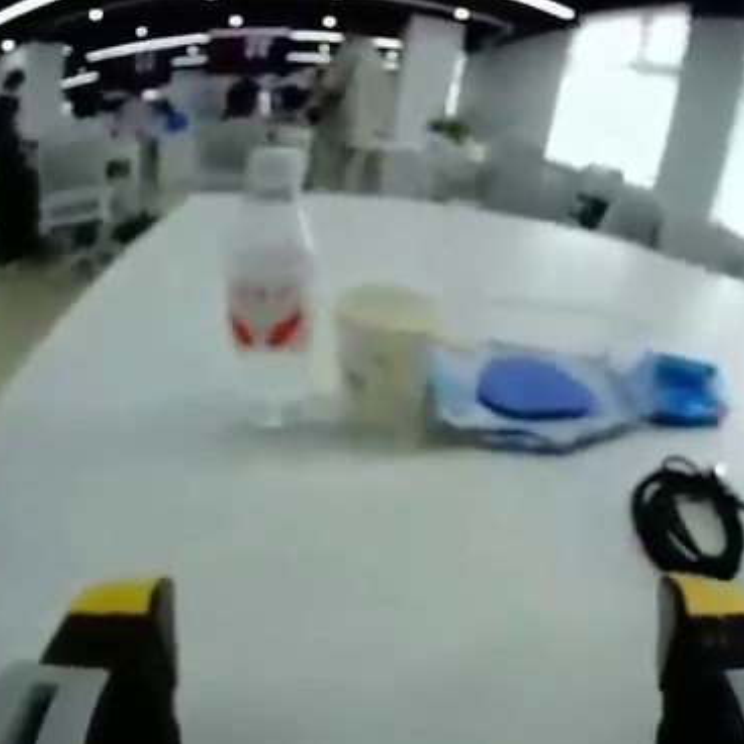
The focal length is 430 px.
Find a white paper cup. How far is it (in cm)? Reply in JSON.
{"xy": [387, 324], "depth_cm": 24.9}
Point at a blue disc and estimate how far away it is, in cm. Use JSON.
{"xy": [522, 387], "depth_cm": 34.5}
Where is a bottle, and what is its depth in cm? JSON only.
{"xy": [269, 245], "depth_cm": 20.5}
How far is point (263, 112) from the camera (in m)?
2.098
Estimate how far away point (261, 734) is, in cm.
13.1
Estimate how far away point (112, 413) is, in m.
0.258
